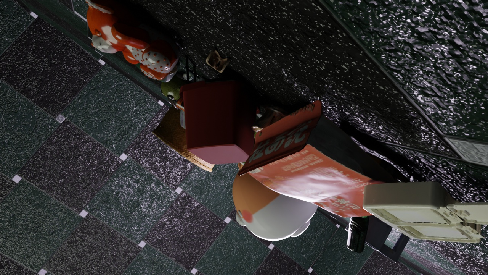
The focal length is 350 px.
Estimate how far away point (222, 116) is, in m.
0.571
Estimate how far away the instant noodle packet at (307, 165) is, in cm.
51.4
